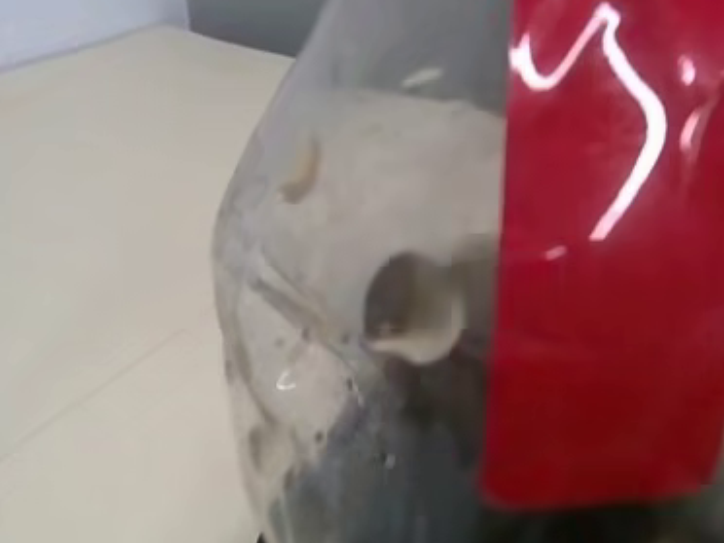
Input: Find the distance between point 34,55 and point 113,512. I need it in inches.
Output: 24.8 in
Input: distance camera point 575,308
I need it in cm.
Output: 6.8 cm
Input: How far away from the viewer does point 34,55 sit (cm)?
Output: 79.6 cm
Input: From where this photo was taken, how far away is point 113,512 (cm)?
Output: 28.9 cm
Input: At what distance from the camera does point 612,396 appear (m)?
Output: 0.068 m
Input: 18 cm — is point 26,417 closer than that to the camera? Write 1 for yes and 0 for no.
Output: 0
